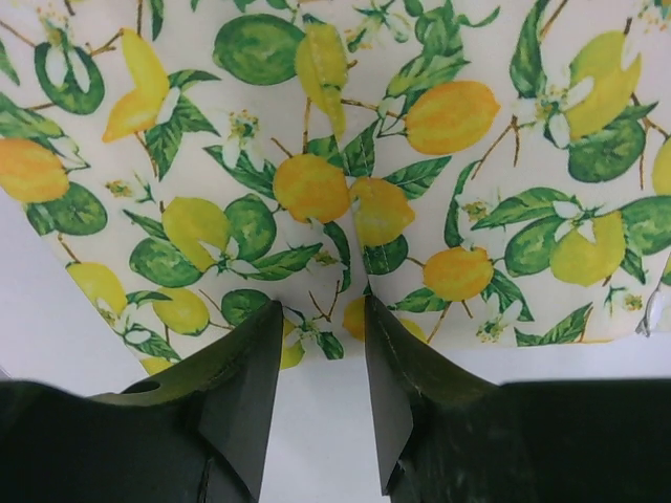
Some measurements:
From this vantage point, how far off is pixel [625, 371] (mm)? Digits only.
161
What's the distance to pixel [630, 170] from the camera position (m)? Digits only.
0.121
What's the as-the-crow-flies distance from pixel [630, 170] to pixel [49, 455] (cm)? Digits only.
14.7
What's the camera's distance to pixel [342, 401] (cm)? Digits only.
17.5
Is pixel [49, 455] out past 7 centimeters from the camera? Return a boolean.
False
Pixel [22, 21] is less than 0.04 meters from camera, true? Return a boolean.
False
